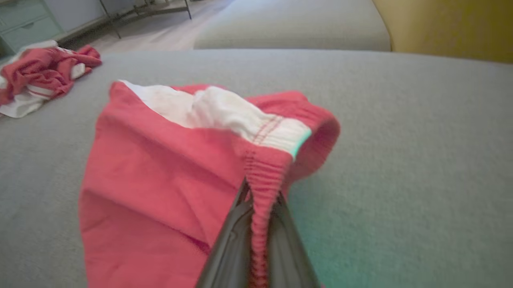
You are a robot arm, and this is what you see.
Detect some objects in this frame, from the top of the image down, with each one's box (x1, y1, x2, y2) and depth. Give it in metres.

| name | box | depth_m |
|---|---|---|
| grey ottoman | [194, 0, 391, 51] | 0.491 |
| metal leg table | [99, 0, 192, 39] | 2.101 |
| grey ottoman | [0, 50, 513, 288] | 0.149 |

